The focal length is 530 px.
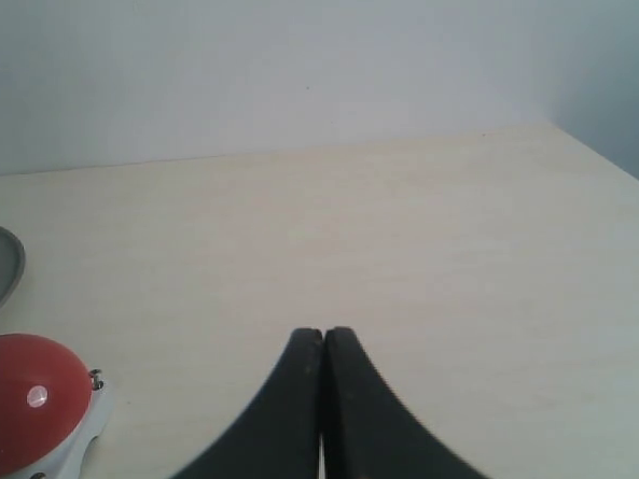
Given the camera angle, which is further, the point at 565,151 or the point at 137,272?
the point at 565,151

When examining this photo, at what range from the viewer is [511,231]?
0.521 metres

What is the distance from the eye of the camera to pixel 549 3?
0.625 metres

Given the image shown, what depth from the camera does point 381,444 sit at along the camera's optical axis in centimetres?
7.4

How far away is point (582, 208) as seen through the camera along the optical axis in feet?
1.830

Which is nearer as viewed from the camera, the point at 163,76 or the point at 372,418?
the point at 372,418

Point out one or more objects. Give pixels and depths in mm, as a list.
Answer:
- red button (26, 403): 297 mm

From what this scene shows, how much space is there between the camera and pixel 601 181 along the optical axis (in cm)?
60.8

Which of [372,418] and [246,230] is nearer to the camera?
[372,418]

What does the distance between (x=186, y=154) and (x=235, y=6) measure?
0.638ft

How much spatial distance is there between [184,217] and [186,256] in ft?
0.242

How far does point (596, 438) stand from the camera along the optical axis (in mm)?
329

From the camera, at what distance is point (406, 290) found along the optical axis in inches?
17.74

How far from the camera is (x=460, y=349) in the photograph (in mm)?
393

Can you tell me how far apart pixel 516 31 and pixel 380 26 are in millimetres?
171

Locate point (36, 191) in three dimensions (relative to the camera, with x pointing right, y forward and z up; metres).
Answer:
(-0.326, 0.615, 0.056)

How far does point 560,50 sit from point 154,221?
53.6 cm

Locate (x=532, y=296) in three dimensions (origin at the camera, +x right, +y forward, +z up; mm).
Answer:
(175, 441, -47)
